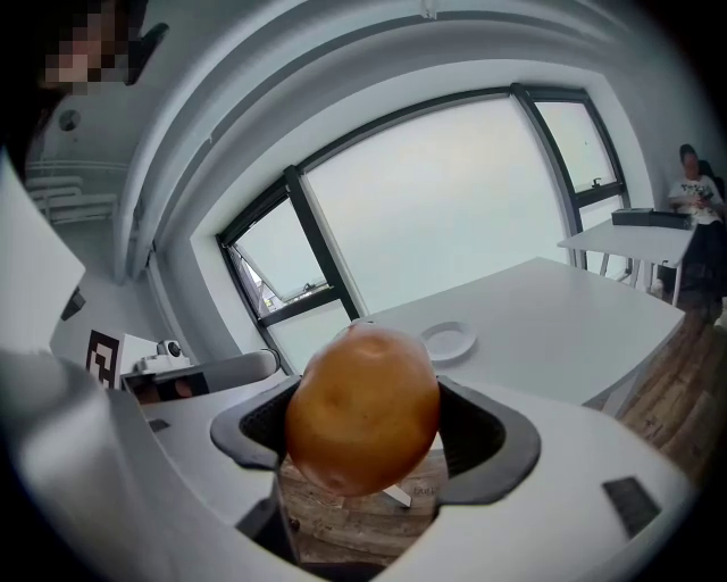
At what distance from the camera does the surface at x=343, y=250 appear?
1091 mm

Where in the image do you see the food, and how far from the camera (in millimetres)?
x=364, y=408, 65 mm

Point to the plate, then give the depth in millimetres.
x=448, y=340, 375 mm

